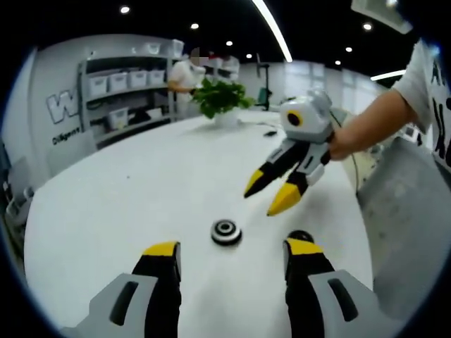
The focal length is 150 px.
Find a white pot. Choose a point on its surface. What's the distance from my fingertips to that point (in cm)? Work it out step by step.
Where the fingertips would meet: pixel (234, 243), depth ≈ 11.6 cm
White pot: pixel (227, 120), depth ≈ 82.3 cm
Ahead = object depth - fingertip depth = 82.3 - 11.6 = 70.7 cm
Right of the fingertips ≈ -1.6 cm
Down from the fingertips ≈ -36.6 cm
Total distance = √(ahead² + right² + down²) = √(70.7² + (-1.6)² + (-36.6)²) = 79.6 cm
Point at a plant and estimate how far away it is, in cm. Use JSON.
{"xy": [218, 98], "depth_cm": 72.7}
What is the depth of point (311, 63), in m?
3.54
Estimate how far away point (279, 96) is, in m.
4.58
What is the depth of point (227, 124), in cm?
83.6
